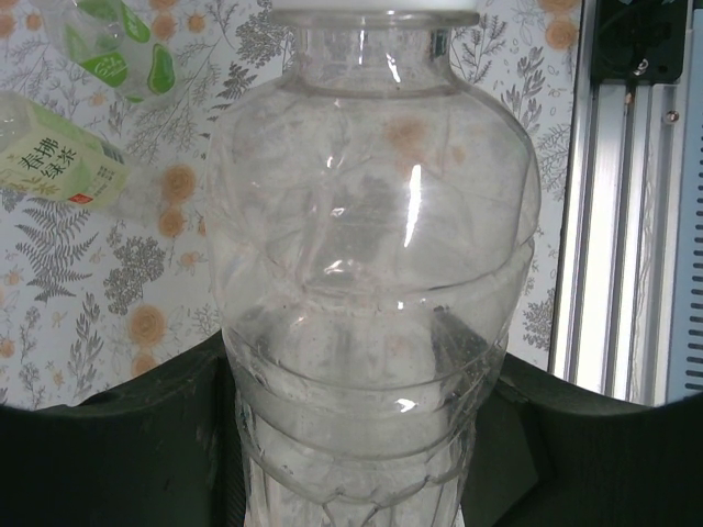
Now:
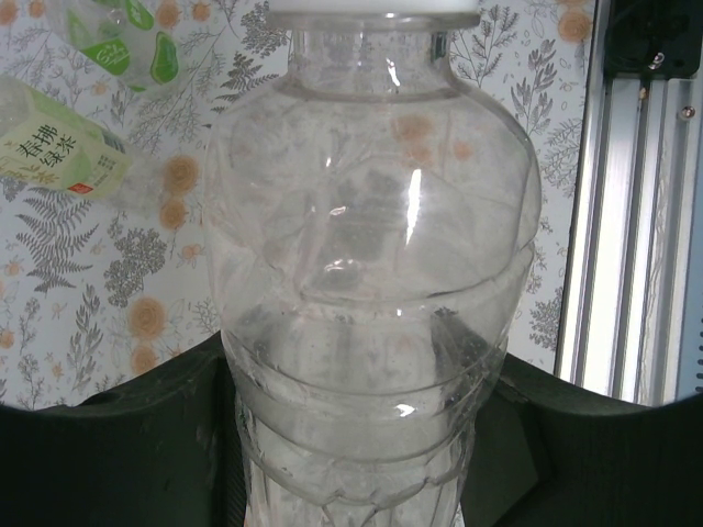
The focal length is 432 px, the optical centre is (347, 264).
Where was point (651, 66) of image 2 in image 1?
[636, 72]
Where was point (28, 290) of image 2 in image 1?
[28, 299]
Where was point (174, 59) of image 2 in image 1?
[170, 70]
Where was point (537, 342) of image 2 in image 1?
[531, 342]
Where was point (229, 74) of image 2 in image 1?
[224, 84]
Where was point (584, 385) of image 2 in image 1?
[580, 384]
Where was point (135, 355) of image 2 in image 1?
[136, 362]
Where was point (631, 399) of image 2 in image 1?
[623, 397]
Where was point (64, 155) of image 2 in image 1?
[64, 167]
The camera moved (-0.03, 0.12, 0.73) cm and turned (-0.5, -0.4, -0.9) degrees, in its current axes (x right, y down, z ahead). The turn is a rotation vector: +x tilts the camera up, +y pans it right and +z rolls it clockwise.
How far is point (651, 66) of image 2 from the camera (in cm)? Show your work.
In image 1: (636, 72)
Lens distortion: small
Without the rotation = (636, 72) rotated by (0.5, 0.4, 0.9) degrees = (645, 71)
Parallax in x = 645 - 651 = -6 px, too small to triangulate
Depth by eye ≈ 35.9 cm
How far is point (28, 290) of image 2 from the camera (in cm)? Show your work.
In image 1: (28, 299)
Lens distortion: small
Without the rotation = (28, 299) rotated by (0.5, 0.4, 0.9) degrees = (32, 290)
Parallax in x = 32 - 28 = 4 px, too small to triangulate
Depth by eye ≈ 44.9 cm
